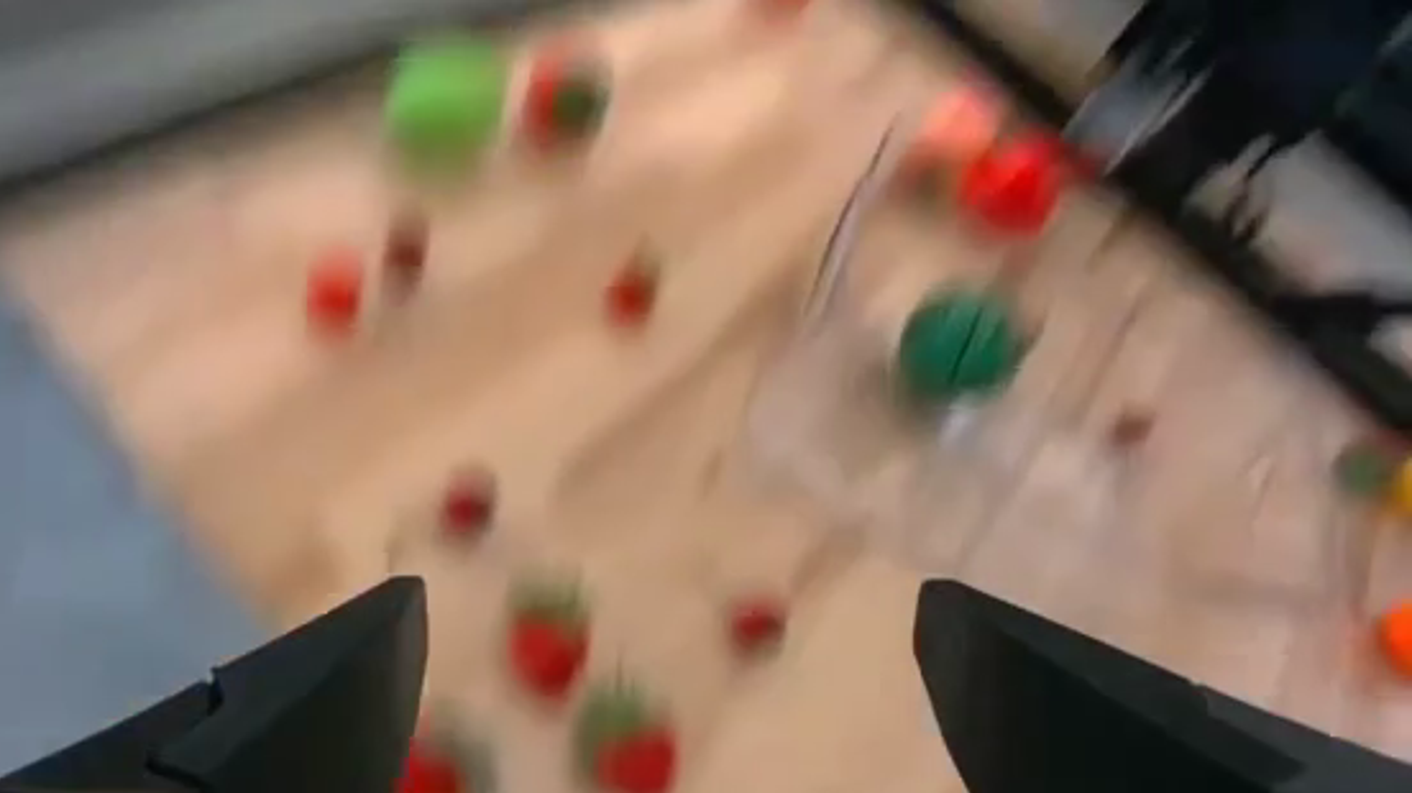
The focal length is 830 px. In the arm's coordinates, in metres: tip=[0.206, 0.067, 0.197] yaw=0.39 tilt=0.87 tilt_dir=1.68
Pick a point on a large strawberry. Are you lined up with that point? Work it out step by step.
Large strawberry: pixel (546, 599)
Spot straight below the gripper: (447, 782)
Offset right in the picture ≈ 0.031 m
Offset up in the picture ≈ 0.066 m
Picture right, in the arm's axes = (cos(yaw), sin(yaw)) = (cos(0.39), sin(0.39)) = (0.925, 0.380)
Picture up, in the arm's axes = (-sin(yaw), cos(yaw)) = (-0.380, 0.925)
Move = offset right × picture right + offset up × picture up = 0.031 × (0.925, 0.380) + 0.066 × (-0.380, 0.925) = (0.004, 0.073) m
Goal = tip + move = (0.206, 0.067) + (0.004, 0.073) = (0.210, 0.140) m
Length of the move = √(0.004² + 0.073²) = 0.073 m
Lined up (within 0.02 m)? 0.073 ≥ 0.02, so no
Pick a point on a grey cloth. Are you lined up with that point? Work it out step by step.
Grey cloth: pixel (6, 610)
Spot straight below the gripper: (447, 782)
Offset right in the picture ≈ -0.143 m
Offset up in the picture ≈ 0.044 m
Picture right, in the arm's axes = (cos(yaw), sin(yaw)) = (cos(0.39), sin(0.39)) = (0.925, 0.380)
Picture up, in the arm's axes = (-sin(yaw), cos(yaw)) = (-0.380, 0.925)
Move = offset right × picture right + offset up × picture up = -0.143 × (0.925, 0.380) + 0.044 × (-0.380, 0.925) = (-0.149, -0.014) m
Goal = tip + move = (0.206, 0.067) + (-0.149, -0.014) = (0.057, 0.053) m
Length of the move = √((-0.149)² + (-0.014)²) = 0.150 m
Lined up (within 0.02 m)? 0.150 ≥ 0.02, so no
